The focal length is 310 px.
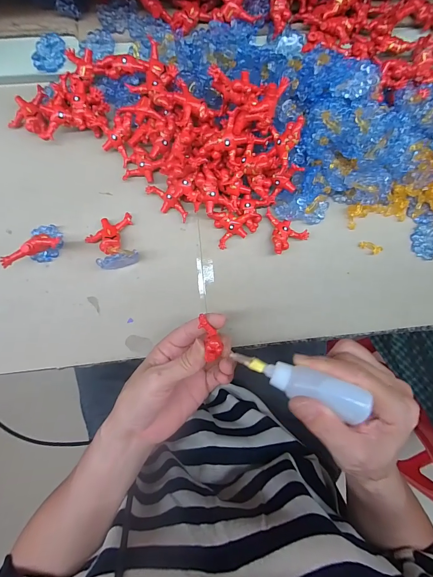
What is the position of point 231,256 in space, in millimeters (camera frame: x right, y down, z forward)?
(16, -34, 318)

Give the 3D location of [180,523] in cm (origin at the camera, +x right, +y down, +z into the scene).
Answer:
(-3.0, 19.5, 26.5)

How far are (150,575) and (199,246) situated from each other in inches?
10.32

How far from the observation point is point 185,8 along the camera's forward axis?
0.288 meters

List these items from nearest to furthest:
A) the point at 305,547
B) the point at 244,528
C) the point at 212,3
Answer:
the point at 305,547, the point at 244,528, the point at 212,3

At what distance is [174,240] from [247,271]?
82mm

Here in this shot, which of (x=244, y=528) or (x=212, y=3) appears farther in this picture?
(x=212, y=3)

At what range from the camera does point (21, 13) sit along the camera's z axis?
0.295 meters

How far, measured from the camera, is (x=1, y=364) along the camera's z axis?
317 mm

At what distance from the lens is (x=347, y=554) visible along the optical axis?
23.2 cm

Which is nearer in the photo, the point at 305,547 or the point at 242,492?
the point at 305,547

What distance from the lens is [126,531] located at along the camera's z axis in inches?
9.95

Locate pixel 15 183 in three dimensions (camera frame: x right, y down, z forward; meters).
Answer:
(-0.209, -0.110, 0.323)

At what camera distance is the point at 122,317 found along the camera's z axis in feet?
1.051

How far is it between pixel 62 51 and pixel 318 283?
0.348m

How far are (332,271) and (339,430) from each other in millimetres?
170

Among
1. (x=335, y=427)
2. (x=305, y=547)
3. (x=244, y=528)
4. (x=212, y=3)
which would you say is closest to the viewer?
(x=335, y=427)

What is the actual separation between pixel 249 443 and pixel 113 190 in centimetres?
34.0

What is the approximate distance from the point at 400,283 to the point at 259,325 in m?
0.158

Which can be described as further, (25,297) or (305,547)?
(25,297)

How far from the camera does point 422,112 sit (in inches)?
12.16

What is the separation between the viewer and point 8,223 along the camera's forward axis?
0.319 m

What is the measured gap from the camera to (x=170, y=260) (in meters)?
0.323
